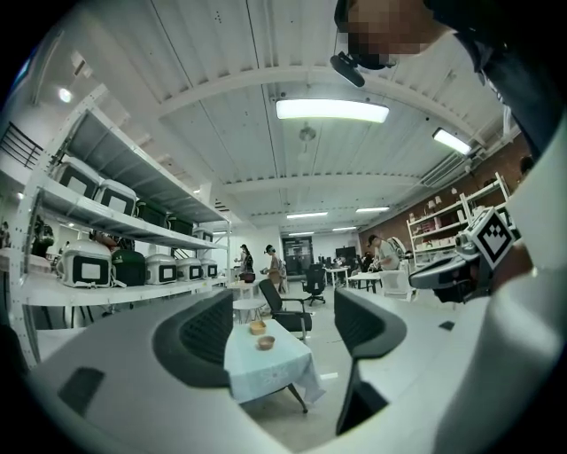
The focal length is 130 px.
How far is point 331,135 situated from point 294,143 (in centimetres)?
56.8

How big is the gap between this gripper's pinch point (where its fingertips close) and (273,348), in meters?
0.920

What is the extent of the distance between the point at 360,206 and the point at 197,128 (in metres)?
4.984

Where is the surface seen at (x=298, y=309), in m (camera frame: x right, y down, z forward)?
(0.343, 2.001, 2.865)

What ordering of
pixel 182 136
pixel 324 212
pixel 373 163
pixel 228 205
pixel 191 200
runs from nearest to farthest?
pixel 191 200 < pixel 182 136 < pixel 373 163 < pixel 228 205 < pixel 324 212

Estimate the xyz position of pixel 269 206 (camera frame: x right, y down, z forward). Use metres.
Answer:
(-0.424, -0.602, 4.029)

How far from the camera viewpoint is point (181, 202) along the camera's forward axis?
122.0cm

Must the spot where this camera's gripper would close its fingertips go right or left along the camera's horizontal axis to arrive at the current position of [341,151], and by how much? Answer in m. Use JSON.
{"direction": "right", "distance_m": 0.978}

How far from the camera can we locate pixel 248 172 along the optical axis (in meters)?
2.440

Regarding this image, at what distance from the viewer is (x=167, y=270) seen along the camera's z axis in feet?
2.965

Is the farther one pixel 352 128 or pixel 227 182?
pixel 227 182

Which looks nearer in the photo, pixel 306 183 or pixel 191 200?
pixel 191 200

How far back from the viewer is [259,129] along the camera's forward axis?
5.063ft

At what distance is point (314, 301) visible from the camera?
3313 millimetres

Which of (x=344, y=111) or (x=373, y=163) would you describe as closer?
(x=344, y=111)

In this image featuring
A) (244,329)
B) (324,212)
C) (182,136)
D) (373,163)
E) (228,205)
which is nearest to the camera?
(244,329)

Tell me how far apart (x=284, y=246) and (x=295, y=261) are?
765mm

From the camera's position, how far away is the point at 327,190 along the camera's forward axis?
3.275 m

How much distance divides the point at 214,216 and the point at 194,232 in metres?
0.341

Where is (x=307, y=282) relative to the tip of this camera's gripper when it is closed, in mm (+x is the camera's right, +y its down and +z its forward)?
(607, 1387, 3111)

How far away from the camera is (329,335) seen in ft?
5.375

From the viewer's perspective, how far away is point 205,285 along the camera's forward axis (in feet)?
3.800

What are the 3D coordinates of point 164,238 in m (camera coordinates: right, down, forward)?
(-1.032, 0.114, 0.928)

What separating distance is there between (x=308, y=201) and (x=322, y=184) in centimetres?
117.7

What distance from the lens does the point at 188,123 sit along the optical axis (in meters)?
1.245

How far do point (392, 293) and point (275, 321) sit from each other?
75.00 inches

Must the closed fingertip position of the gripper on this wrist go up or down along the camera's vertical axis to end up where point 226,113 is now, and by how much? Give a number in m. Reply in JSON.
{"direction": "up", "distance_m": 1.408}
